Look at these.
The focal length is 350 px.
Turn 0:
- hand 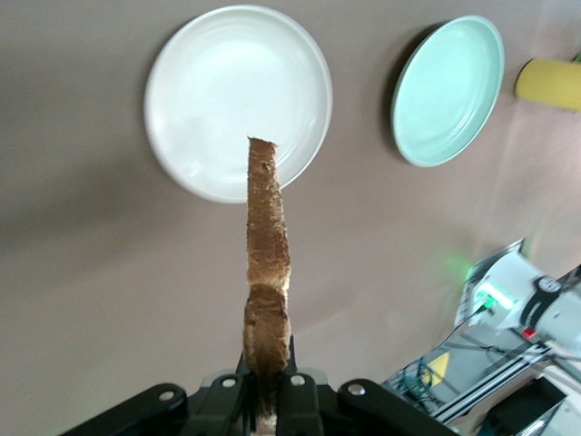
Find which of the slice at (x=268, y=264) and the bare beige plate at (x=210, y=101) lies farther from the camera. the bare beige plate
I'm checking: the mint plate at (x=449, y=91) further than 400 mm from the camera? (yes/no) yes
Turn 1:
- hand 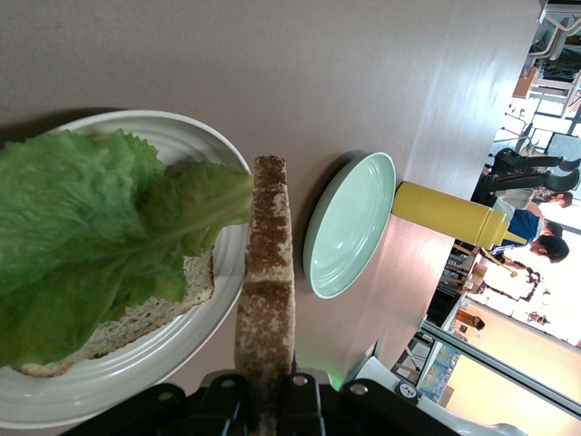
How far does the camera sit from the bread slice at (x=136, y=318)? 232 mm
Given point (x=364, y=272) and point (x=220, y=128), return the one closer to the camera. point (x=220, y=128)
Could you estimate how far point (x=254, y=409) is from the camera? 112 mm
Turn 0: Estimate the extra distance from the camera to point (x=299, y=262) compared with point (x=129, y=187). 171 mm
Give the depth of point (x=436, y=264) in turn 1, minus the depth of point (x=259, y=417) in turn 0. 1089 mm
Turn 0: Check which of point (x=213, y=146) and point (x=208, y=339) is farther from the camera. point (x=208, y=339)
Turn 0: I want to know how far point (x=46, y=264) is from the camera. 366 mm
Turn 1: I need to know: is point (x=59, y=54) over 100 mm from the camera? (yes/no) yes
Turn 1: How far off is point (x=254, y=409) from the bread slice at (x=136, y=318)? 151 mm
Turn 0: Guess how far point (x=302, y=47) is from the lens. 361 mm
